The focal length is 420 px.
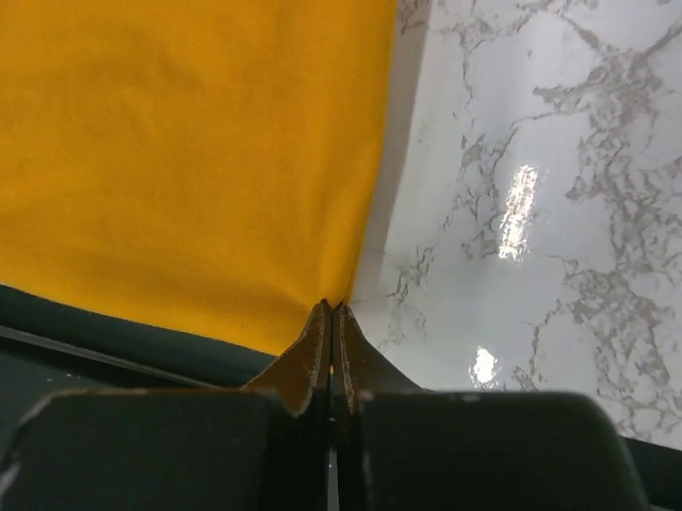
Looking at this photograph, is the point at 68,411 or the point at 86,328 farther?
the point at 86,328

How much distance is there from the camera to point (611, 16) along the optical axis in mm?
120

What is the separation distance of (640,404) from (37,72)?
25.3cm

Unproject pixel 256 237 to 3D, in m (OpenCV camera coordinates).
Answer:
(-0.030, -0.007, 0.152)

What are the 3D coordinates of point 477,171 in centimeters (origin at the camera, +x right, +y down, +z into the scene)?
(4.7, -2.9, 14.0)

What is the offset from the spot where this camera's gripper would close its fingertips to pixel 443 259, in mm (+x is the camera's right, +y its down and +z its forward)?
(40, -20, 2)

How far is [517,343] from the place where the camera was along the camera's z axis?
15.0 cm

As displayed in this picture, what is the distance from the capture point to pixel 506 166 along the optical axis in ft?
0.45

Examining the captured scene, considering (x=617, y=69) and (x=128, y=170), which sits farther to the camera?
(x=128, y=170)

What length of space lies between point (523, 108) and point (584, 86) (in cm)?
1.8

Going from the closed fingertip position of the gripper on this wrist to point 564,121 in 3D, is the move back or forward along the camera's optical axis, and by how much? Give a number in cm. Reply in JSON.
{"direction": "back", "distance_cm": 1.9}

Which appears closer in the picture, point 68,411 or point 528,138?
point 68,411

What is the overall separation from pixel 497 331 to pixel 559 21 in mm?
102

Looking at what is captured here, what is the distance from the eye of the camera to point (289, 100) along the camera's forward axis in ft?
0.46

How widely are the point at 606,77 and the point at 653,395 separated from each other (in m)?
0.11

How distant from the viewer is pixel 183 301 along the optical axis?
165 millimetres

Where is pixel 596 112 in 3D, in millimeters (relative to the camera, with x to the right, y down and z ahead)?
(79, -44, 127)

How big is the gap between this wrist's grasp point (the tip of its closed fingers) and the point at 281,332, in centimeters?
2.4

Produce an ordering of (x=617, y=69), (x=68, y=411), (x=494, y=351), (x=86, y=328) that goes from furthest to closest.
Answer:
(x=86, y=328) → (x=494, y=351) → (x=617, y=69) → (x=68, y=411)

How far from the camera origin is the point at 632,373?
14.2cm

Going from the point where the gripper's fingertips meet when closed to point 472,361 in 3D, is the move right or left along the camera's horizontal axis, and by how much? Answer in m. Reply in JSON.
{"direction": "right", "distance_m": 0.052}

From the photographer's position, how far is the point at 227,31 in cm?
13.8

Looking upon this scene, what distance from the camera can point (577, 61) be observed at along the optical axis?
0.410 ft

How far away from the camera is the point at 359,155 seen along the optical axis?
0.14m

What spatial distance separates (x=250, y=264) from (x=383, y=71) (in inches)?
3.20

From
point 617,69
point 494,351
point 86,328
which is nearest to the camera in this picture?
point 617,69
